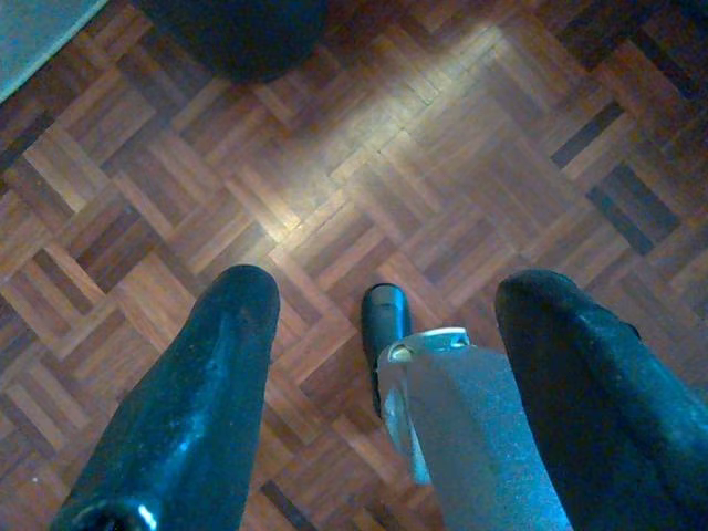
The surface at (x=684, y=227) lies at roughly 640 millimetres from the camera.
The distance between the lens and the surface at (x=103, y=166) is 671 millimetres.
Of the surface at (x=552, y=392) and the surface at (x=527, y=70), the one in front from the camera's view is the surface at (x=552, y=392).
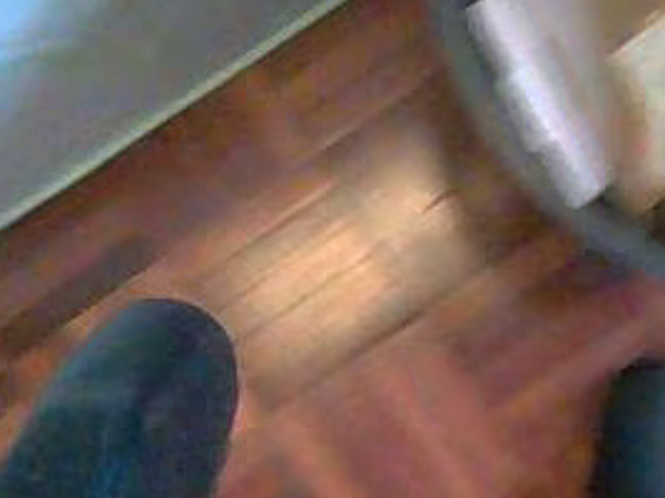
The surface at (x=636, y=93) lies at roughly 514 millimetres from the camera.
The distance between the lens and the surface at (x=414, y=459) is 650 millimetres.
